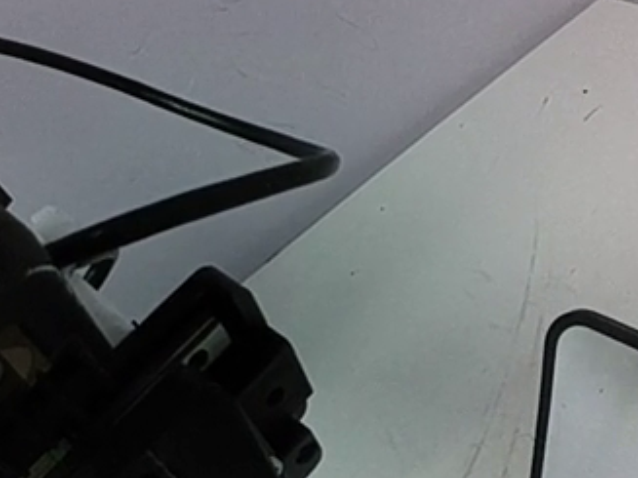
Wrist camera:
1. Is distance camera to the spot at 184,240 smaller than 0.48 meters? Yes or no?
No.
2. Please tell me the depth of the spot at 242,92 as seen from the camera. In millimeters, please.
About 677 millimeters.
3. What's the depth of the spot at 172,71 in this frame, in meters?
Around 0.641 meters.
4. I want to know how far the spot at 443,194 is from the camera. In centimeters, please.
Its depth is about 66.5 centimeters.
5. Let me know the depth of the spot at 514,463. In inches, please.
The camera is 16.7 inches from the spot at 514,463.
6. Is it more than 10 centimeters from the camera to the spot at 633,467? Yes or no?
Yes.
